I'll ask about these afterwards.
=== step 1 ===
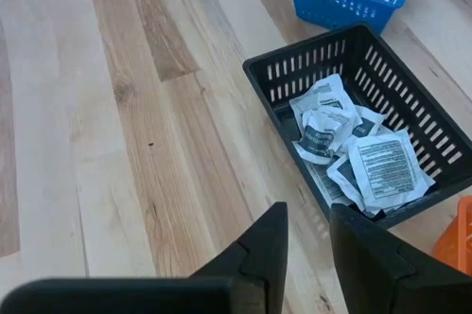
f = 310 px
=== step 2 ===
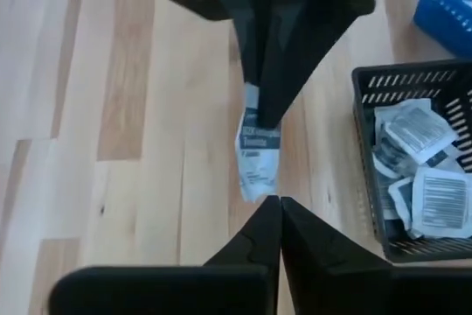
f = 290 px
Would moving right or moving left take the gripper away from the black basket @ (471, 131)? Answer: left
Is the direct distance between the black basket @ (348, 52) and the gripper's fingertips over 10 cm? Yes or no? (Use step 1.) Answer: yes
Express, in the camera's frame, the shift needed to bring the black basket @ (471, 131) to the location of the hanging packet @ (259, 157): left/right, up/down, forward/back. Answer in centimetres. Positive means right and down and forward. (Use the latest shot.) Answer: (-18.5, 2.3, -11.1)
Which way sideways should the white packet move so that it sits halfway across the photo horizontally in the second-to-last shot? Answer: left
